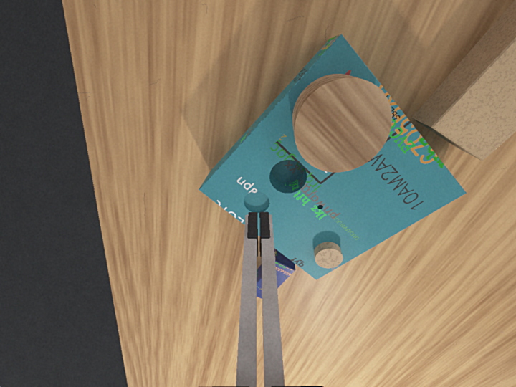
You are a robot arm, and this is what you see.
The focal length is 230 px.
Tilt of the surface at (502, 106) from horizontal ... 0 degrees
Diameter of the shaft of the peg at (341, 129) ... 5.0 cm
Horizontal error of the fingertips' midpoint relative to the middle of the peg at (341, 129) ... 6.0 cm
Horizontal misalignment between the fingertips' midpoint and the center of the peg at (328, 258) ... 9.2 cm
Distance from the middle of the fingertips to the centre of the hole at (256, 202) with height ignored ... 2.5 cm
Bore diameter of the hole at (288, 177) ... 2.8 cm
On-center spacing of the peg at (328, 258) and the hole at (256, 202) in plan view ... 7.9 cm
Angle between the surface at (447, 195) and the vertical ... 90 degrees
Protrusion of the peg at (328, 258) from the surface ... 0.8 cm
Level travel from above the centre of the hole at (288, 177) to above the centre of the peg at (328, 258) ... 8.2 cm
